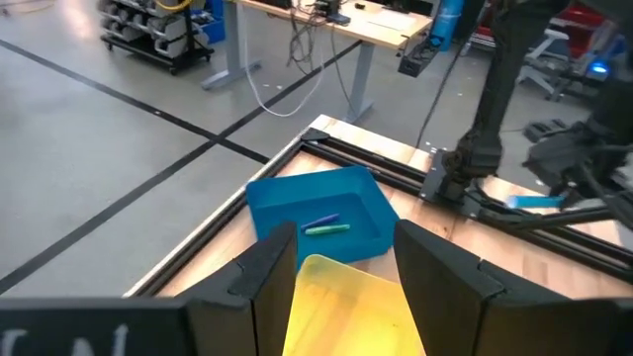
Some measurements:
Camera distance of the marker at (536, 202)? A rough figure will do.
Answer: Depth: 0.5 m.
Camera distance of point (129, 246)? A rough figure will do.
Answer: Depth: 1.5 m.
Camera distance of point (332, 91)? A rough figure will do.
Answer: Depth: 3.0 m.
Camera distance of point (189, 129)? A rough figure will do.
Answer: Depth: 2.3 m.
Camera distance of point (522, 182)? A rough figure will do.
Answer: Depth: 2.3 m.
